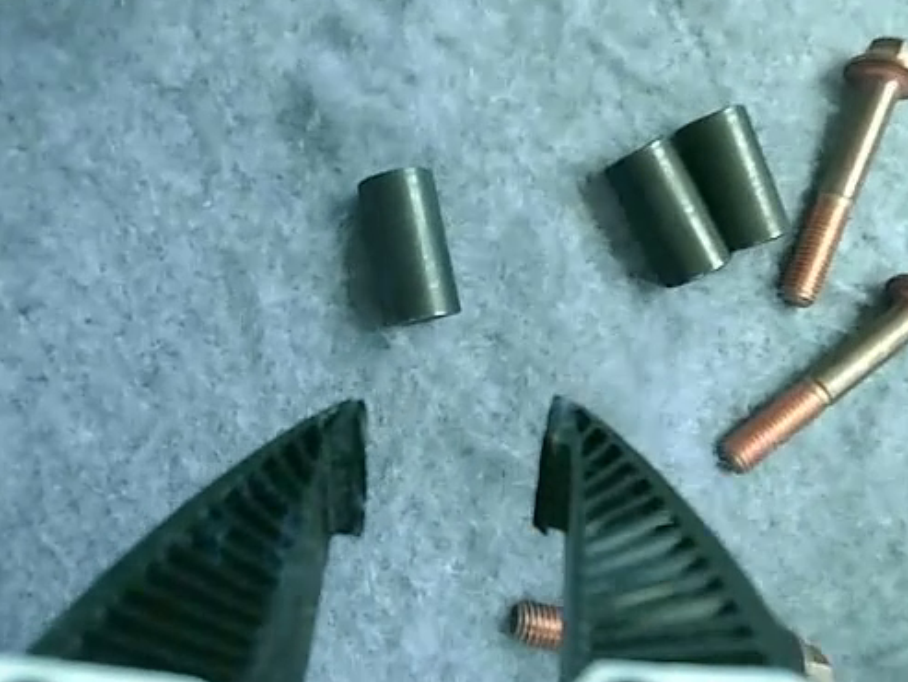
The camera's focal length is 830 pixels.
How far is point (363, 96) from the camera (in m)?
0.201
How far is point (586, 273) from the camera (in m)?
0.207
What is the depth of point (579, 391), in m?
0.202
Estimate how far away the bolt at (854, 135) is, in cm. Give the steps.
Actual size ≈ 6.7 cm
Edge pixels: (785, 271), (903, 42)
Size in the image = √((903 − 785)² + (271 − 42)²) = 258 px
Depth = focal length × actual size / size in the image = 830 × 6.7 / 258 = 21.6 cm
